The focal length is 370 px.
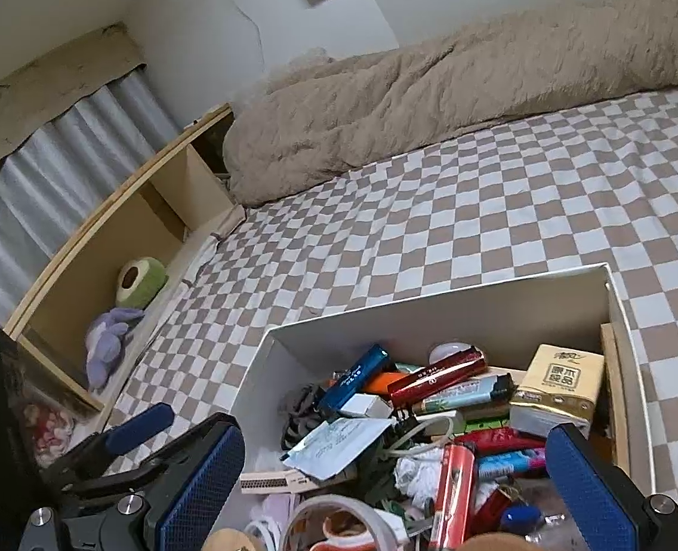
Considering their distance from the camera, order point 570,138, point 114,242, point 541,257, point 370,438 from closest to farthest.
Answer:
1. point 370,438
2. point 541,257
3. point 570,138
4. point 114,242

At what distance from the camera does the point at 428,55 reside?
30.33 inches

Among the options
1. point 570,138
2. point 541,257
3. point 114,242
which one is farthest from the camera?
point 114,242

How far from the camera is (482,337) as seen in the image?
276 millimetres

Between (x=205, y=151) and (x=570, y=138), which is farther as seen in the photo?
(x=205, y=151)

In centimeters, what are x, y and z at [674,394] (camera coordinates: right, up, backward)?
(26.3, -8.7, -18.9)

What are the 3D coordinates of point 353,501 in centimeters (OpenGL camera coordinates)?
(0.5, -13.4, -19.2)

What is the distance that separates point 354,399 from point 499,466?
0.461ft

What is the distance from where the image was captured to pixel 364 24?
3.014ft

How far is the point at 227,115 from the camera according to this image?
1.145m

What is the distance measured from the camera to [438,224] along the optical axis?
0.532 meters

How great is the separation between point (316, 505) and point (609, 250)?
38.3 centimetres

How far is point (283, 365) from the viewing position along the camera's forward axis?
367 mm

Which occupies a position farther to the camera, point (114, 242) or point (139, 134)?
point (139, 134)

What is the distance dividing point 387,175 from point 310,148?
245mm

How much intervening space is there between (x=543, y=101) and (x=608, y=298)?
2.003 ft

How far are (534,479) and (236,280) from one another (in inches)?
26.99

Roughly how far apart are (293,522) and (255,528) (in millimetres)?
57

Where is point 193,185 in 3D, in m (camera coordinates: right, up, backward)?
(-0.464, 0.289, -1.078)

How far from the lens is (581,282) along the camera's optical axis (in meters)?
0.210

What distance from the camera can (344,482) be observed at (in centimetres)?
23.7

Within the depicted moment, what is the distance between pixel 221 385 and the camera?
0.532 m

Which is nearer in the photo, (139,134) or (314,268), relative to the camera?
(314,268)
